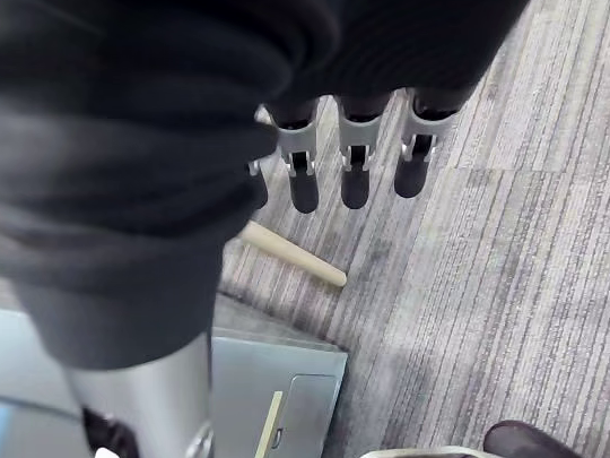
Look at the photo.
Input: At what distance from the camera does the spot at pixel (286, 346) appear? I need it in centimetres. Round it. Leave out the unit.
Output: 34
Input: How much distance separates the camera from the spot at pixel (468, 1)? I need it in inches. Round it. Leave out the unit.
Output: 3
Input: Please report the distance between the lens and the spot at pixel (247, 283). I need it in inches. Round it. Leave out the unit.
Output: 24
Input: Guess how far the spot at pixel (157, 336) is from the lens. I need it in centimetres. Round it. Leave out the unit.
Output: 7
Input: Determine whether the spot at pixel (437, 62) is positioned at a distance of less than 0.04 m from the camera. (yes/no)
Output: No
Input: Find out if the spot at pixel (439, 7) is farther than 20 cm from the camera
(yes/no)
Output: No
